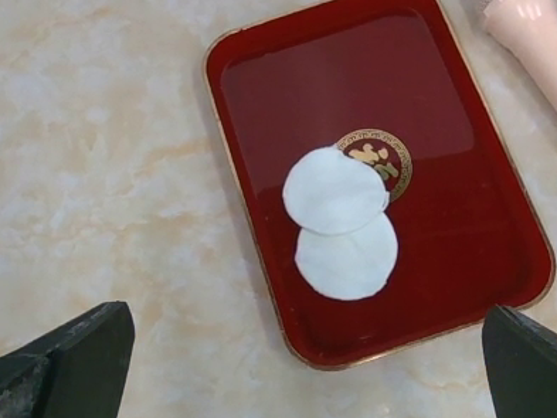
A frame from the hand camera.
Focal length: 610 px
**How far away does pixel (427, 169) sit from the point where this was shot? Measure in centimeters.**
39.8 cm, roughly.

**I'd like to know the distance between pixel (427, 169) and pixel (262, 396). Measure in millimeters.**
It comes to 178 mm.

